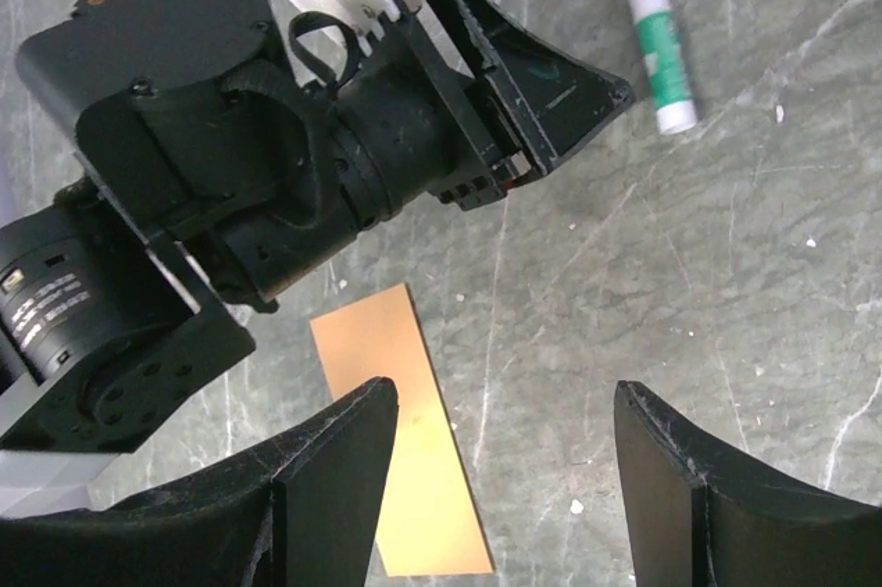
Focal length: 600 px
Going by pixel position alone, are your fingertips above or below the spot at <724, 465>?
above
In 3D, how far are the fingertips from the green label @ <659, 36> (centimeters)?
24.4 centimeters
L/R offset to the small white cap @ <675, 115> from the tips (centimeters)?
8.2 centimeters right
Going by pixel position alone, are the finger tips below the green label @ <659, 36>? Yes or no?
yes
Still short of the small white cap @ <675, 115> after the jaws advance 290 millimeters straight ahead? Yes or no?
no
